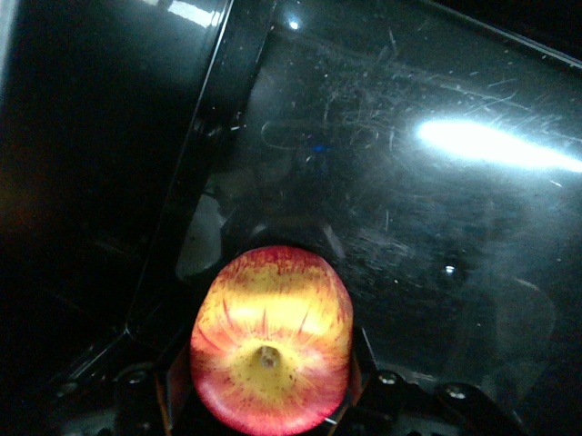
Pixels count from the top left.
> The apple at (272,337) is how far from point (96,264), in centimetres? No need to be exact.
Somewhere around 8 centimetres.
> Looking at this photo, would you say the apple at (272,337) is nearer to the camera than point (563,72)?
Yes.
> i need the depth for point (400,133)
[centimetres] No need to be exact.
I'd estimate 16 centimetres.
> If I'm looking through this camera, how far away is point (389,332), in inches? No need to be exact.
I'd say 7 inches.
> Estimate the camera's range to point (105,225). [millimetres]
Estimated at 145 millimetres.
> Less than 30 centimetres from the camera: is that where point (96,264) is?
Yes.
